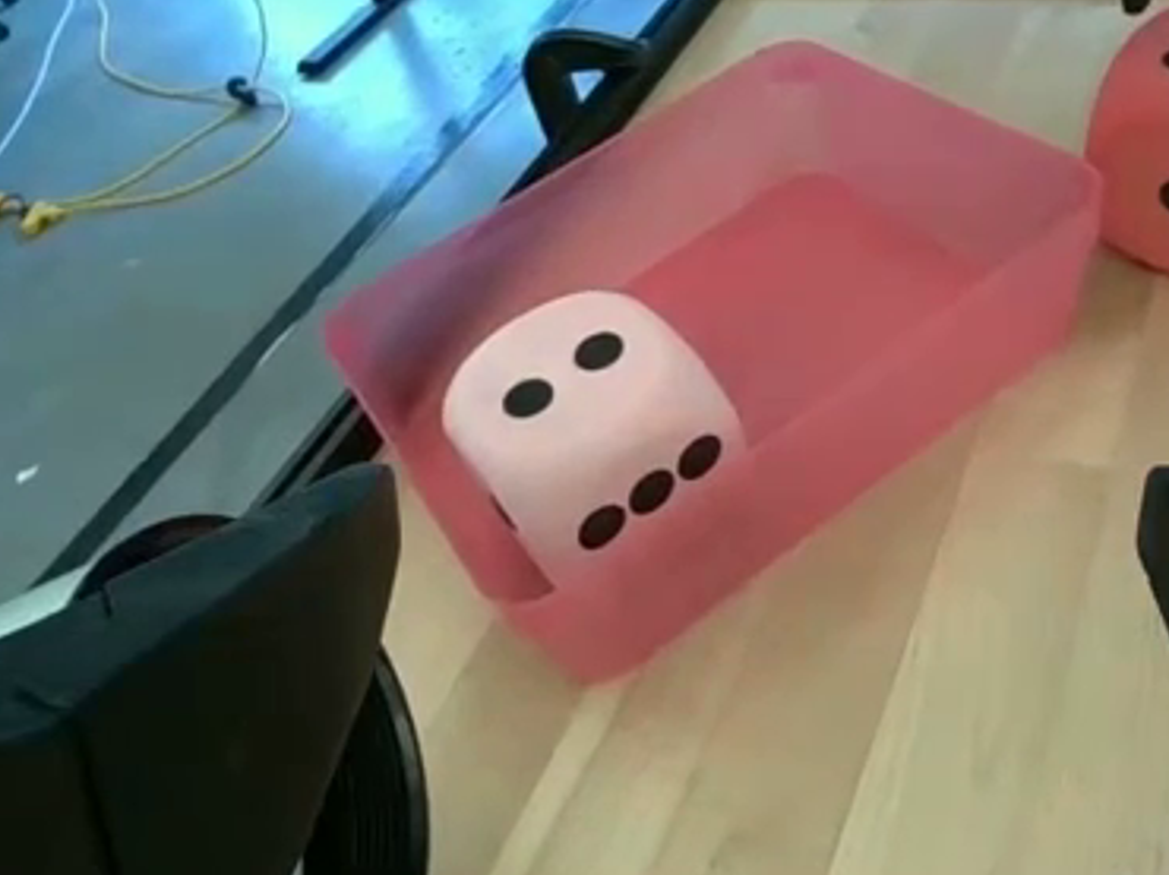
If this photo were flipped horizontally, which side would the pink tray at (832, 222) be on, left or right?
left
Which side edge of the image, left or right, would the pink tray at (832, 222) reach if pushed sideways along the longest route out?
left
